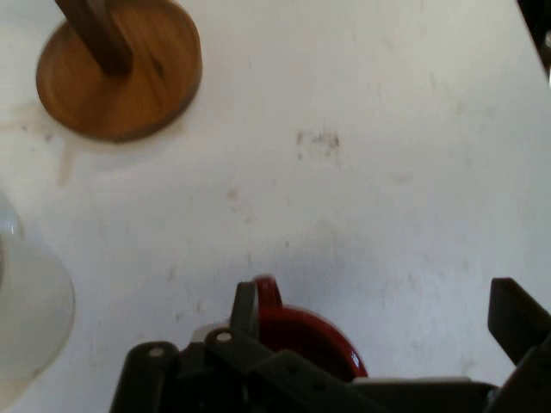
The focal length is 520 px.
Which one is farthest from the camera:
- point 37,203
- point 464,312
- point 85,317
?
point 37,203

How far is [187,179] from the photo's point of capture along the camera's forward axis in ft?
1.381

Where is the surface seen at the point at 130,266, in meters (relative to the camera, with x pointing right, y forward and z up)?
(-0.111, 0.399, -0.046)

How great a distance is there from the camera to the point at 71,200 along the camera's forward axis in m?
0.431

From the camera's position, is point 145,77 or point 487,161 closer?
point 487,161

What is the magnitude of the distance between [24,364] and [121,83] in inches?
9.28

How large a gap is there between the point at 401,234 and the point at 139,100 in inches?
9.57

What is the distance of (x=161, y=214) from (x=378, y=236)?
16.9cm

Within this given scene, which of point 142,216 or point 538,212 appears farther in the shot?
point 142,216

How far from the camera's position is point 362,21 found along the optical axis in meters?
0.452

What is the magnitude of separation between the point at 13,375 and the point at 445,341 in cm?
29.6

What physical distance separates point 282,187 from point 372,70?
0.410 ft

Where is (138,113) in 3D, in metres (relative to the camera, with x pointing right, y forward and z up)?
(-0.115, 0.437, 0.078)

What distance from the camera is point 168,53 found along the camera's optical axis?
0.456m

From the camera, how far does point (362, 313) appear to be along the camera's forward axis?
1.170 ft

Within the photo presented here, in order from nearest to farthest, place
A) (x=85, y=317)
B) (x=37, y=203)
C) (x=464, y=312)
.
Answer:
(x=464, y=312)
(x=85, y=317)
(x=37, y=203)

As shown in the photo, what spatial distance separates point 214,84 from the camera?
1.485 feet

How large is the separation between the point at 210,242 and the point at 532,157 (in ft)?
0.799

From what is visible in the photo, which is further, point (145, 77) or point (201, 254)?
point (145, 77)

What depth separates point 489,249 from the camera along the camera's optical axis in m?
0.359

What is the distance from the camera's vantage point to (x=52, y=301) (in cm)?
36.6

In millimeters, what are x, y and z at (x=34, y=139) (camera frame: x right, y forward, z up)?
(-213, 462, 58)

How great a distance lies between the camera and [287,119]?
0.427 m
